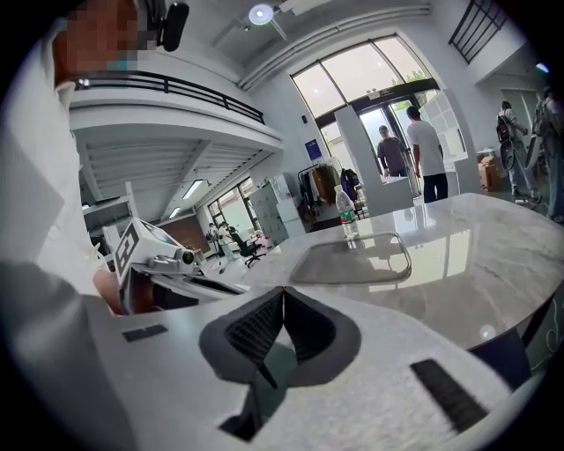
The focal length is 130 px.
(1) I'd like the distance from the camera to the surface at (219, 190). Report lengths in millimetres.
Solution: about 4732 millimetres
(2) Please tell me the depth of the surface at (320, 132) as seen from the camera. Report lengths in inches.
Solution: about 113.5 inches
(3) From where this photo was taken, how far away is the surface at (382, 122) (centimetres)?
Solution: about 231.0 centimetres
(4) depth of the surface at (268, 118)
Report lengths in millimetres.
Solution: about 3282 millimetres
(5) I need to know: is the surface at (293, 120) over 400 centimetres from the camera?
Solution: no
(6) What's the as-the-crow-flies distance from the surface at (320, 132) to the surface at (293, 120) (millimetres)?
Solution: about 795 millimetres
